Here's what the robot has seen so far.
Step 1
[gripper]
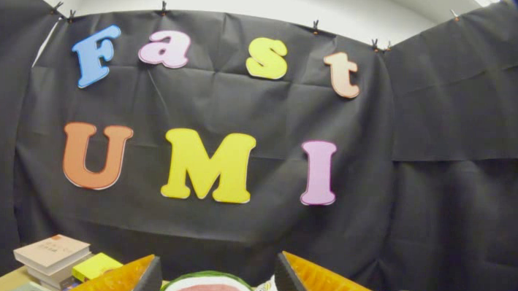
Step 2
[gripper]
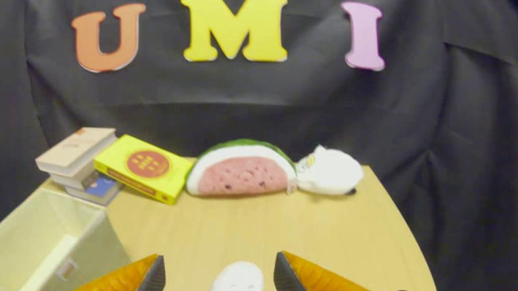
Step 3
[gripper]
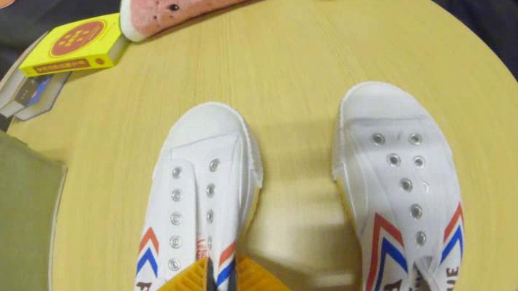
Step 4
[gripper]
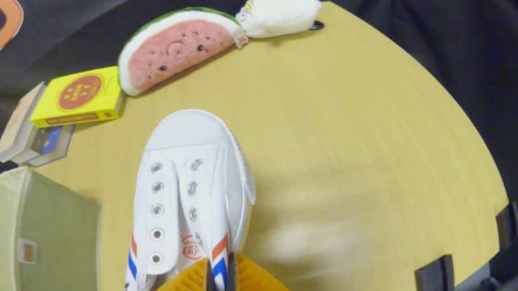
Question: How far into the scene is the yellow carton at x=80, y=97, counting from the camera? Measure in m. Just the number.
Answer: 0.436

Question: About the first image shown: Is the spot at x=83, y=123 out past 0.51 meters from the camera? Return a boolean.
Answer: True

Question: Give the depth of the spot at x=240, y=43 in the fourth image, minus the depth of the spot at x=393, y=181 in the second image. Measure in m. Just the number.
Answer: -0.530

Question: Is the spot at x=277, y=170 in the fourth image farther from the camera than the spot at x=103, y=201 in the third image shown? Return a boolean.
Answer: True

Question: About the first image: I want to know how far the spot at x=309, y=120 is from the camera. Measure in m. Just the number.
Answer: 1.059

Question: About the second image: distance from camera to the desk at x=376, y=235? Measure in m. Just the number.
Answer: 0.477

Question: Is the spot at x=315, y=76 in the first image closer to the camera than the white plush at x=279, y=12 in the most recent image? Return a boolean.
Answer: False

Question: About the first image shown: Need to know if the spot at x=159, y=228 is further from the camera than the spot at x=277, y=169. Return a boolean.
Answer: False

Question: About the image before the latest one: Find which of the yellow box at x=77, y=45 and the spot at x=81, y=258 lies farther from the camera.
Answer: yellow box at x=77, y=45

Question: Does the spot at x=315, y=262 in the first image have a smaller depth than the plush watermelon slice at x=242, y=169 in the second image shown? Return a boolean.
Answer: False

